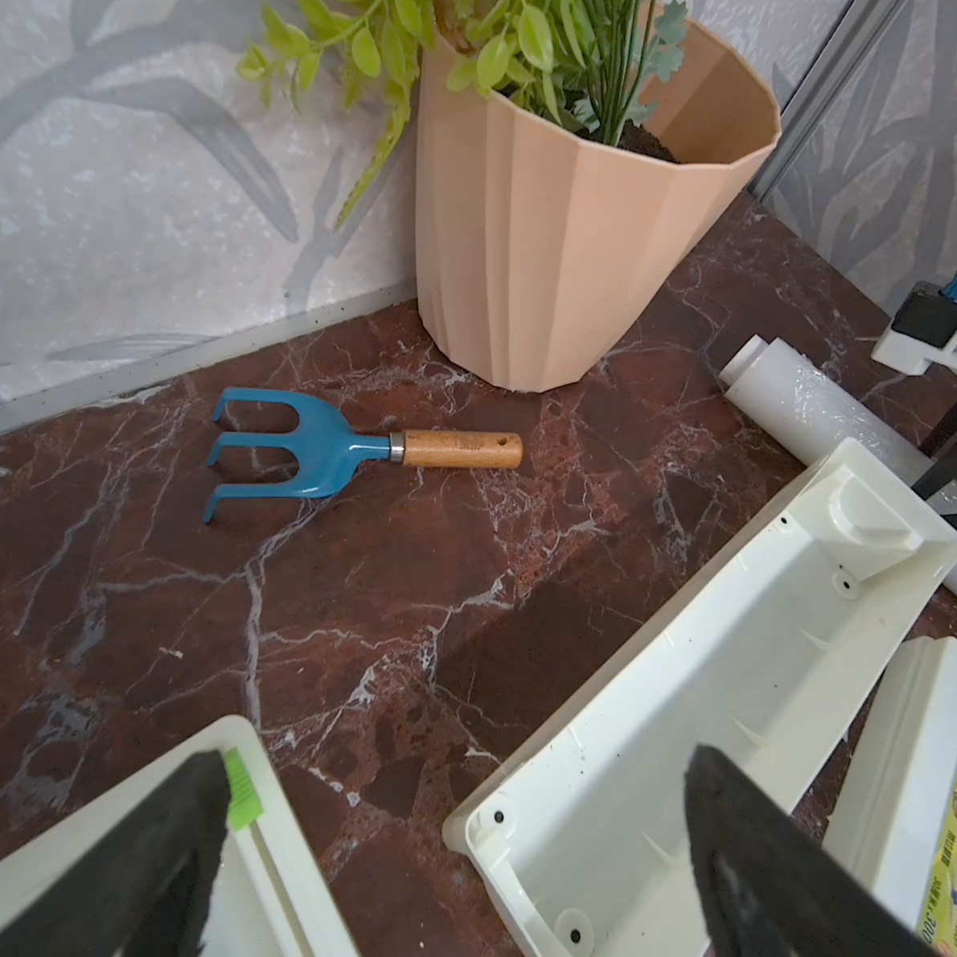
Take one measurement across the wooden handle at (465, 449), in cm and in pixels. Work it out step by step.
Actual span ≈ 7.7 cm
Endpoints: (405, 447), (522, 451)
Span in the image = √((522 − 405)² + (451 − 447)²) = 117 px
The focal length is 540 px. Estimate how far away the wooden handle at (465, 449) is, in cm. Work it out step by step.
Distance = focal length × actual span / span in the image = 540 × 7.7 / 117 = 35.5 cm
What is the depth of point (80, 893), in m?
0.065
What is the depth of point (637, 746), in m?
0.296
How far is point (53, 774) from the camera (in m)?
0.239
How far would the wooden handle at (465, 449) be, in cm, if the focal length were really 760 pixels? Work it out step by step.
Distance = focal length × actual span / span in the image = 760 × 7.7 / 117 = 50.0 cm
